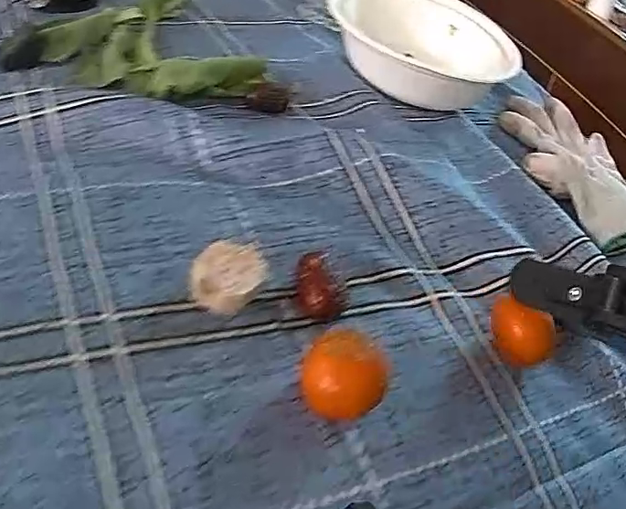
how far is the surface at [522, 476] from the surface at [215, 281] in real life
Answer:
5.5 inches
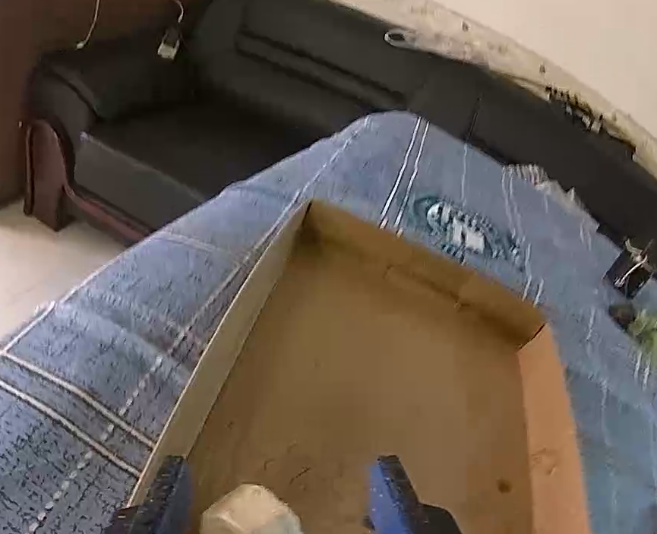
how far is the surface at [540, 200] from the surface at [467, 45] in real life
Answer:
34.4 inches
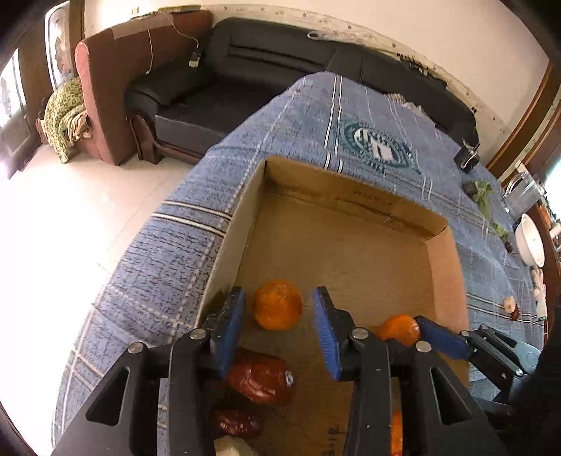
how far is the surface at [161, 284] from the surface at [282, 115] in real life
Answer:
10.0 inches
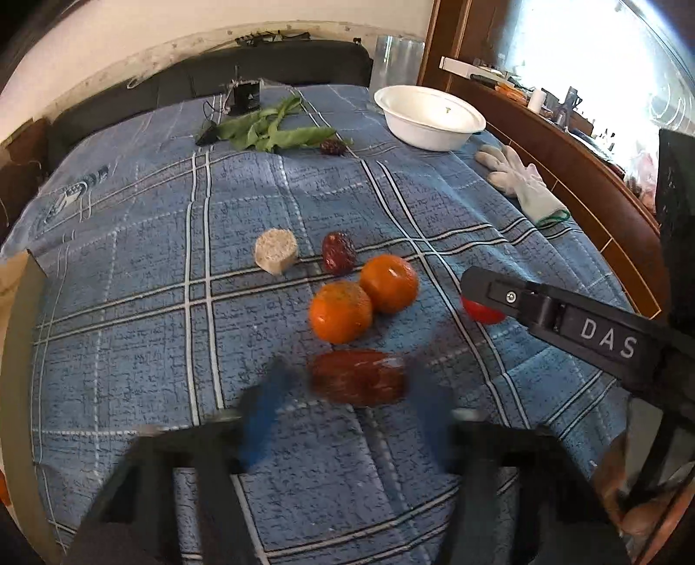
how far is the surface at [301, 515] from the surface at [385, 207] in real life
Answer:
8.4 inches
